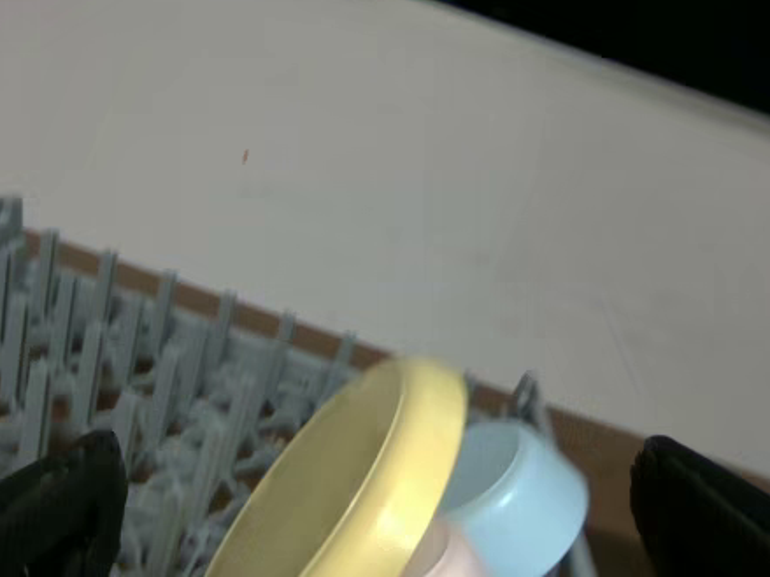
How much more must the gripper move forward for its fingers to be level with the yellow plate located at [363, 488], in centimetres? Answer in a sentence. The remaining forward travel before the fingers are even with the yellow plate located at [363, 488] is 7.5 centimetres.
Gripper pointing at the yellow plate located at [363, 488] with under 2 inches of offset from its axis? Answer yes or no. no
